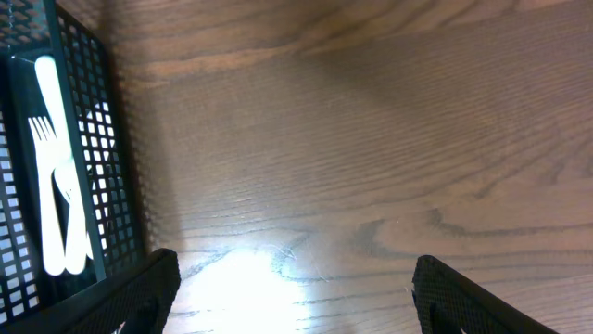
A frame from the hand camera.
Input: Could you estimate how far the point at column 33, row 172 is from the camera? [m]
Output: Somewhere near 0.300 meters.
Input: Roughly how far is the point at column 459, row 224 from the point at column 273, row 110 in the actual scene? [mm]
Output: Close to 222 millimeters.
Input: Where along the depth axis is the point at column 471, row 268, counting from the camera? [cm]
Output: Close to 30.6 centimeters.
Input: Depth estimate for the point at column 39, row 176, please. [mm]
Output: 296 millimeters.
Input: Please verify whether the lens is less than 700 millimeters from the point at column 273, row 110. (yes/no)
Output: yes
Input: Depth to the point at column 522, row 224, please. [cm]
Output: 30.4 centimeters, roughly.
